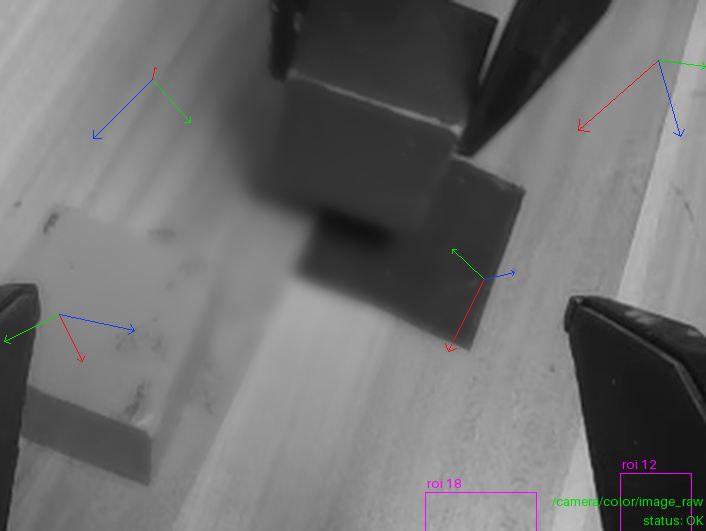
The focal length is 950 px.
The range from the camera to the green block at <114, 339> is 18 cm.
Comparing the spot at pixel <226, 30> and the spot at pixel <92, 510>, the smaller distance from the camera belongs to the spot at pixel <92, 510>.
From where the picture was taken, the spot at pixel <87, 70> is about 25 cm away.
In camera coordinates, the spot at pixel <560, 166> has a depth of 27 cm.
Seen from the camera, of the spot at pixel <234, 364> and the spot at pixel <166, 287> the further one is the spot at pixel <234, 364>.
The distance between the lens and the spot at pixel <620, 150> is 27 cm.
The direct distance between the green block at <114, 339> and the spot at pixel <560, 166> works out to 14 cm.
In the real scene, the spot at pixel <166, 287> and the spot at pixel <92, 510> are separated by 5 cm, point to point.
